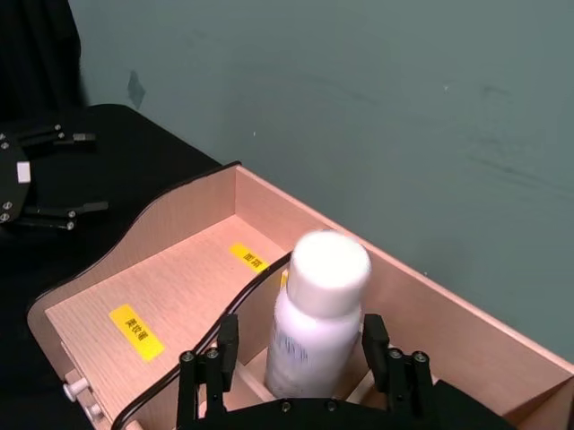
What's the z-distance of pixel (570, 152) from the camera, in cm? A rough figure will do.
27 centimeters, roughly.
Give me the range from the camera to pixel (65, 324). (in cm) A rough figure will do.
Close to 23 centimeters.
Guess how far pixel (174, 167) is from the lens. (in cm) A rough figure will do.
It's about 56 centimeters away.
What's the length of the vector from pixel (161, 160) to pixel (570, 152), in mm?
My estimate is 519 millimeters.
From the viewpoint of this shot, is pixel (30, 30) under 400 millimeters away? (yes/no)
No
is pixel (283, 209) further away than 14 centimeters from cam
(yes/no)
Yes
